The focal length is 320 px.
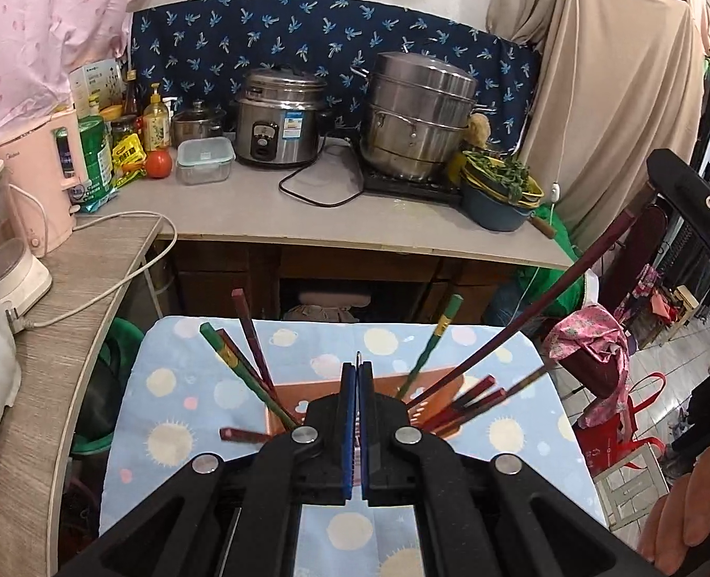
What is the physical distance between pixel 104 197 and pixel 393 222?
2.284ft

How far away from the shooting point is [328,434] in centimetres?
8.2

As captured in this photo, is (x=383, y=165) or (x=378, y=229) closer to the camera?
(x=378, y=229)

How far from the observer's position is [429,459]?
67mm

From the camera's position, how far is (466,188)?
79.0 centimetres

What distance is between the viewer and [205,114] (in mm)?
808

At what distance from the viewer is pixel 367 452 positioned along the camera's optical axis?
7.6 cm

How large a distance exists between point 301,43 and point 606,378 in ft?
5.07

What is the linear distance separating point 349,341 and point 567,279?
383 mm

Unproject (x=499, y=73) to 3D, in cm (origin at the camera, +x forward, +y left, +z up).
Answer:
(86.0, -50.7, 75.4)

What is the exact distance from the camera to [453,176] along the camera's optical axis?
0.85 m

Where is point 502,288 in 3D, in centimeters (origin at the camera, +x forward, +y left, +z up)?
(105.5, -52.1, 0.1)

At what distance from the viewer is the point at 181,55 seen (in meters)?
0.74

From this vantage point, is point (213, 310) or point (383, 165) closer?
point (383, 165)

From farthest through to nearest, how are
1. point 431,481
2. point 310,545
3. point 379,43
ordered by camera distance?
point 379,43, point 310,545, point 431,481

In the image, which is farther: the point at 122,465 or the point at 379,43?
the point at 379,43

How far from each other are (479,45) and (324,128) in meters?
0.65

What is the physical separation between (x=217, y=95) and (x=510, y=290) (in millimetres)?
1226

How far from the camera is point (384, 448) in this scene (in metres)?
0.08

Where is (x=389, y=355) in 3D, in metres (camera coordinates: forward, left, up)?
(0.481, -0.052, -0.102)

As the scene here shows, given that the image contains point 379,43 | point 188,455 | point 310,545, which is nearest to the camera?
point 310,545

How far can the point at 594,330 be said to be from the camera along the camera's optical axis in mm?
930

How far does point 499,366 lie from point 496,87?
0.96 m
